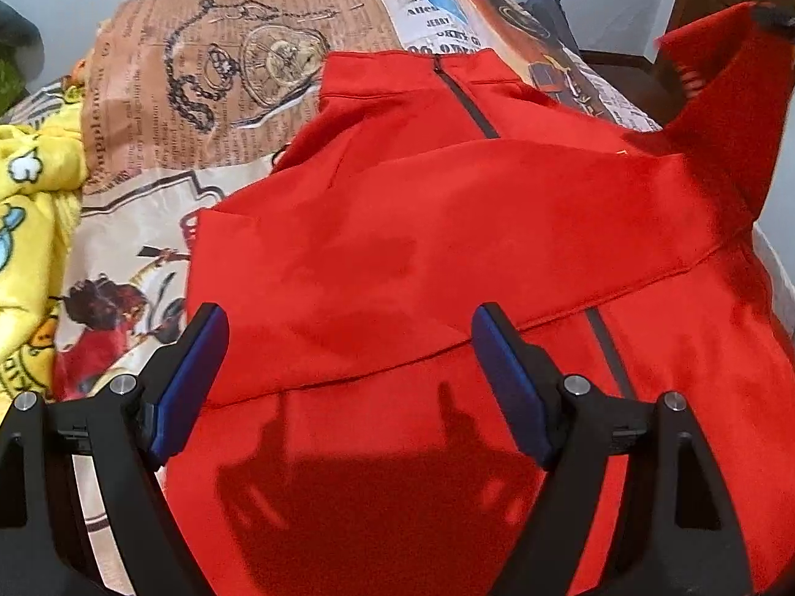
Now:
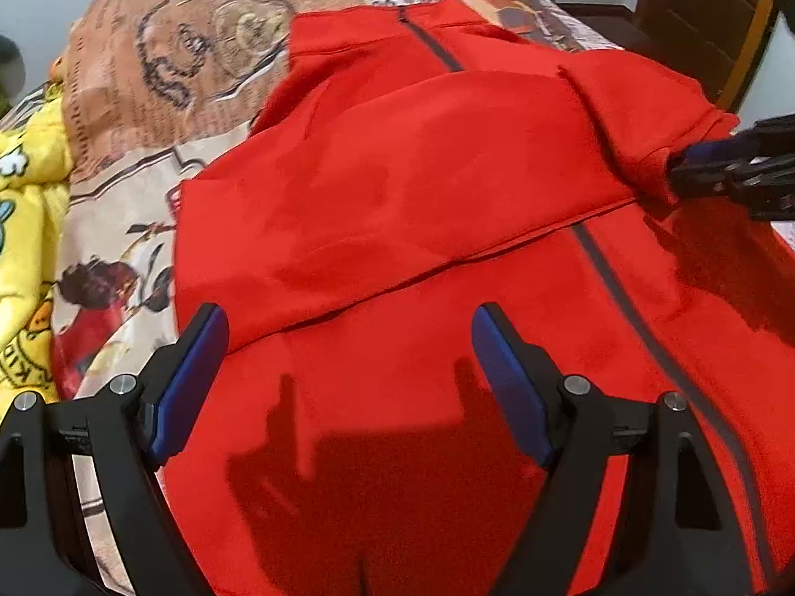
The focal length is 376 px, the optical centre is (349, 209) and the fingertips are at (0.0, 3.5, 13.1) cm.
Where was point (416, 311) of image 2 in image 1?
[430, 383]
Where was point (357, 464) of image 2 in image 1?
[351, 494]
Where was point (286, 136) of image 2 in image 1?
[311, 180]
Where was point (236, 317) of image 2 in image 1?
[247, 366]
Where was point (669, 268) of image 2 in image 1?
[671, 357]
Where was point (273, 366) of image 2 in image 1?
[275, 401]
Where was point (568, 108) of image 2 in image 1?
[596, 185]
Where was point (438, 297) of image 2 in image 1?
[453, 371]
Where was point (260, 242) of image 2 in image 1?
[276, 291]
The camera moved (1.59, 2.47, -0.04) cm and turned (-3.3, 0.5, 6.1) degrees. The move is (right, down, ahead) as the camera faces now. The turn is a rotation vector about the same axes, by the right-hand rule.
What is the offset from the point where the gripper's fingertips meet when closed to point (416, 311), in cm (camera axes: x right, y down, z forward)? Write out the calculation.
Same point in image 1: (430, 383)
Lens distortion: too large to triangulate
Depth ≈ 18.5 cm
Right of the camera ≈ 3.4 cm
Down from the camera ≈ 5.2 cm
Offset = (right, down, depth) - fingertips = (3.4, 5.2, 18.5) - (0.0, 3.5, 13.1) = (3.4, 1.7, 5.4) cm
Would closing now pinch that exact spot? no
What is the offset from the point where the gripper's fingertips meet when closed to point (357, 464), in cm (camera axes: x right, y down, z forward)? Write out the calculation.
Same point in image 1: (351, 494)
Lens distortion: too large to triangulate
Depth ≈ 14.4 cm
Right of the camera ≈ 0.4 cm
Down from the camera ≈ 11.7 cm
Offset = (right, down, depth) - fingertips = (0.4, 11.7, 14.4) - (0.0, 3.5, 13.1) = (0.4, 8.2, 1.3) cm
Would closing now pinch that exact spot? no
